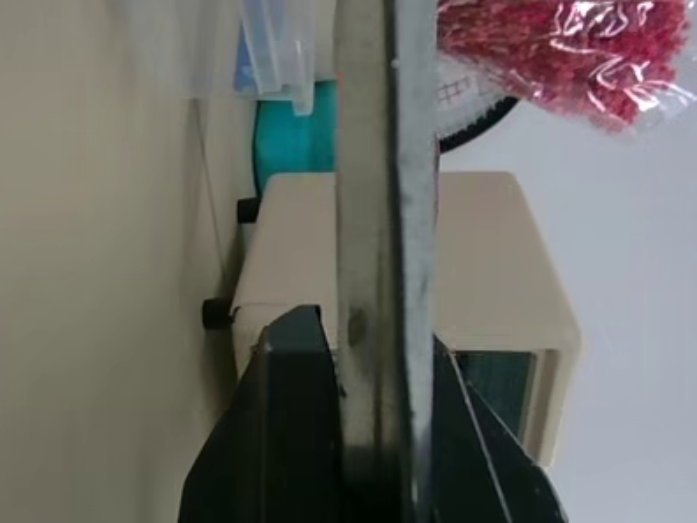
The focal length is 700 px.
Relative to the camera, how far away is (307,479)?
0.203 ft

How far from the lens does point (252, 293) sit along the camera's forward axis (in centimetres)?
24.1

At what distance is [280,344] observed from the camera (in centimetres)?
7.8

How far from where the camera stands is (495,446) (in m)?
0.069

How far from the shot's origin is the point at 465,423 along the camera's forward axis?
69 millimetres

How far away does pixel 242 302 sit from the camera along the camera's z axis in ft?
0.778

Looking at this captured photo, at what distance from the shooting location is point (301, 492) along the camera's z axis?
6.1 cm
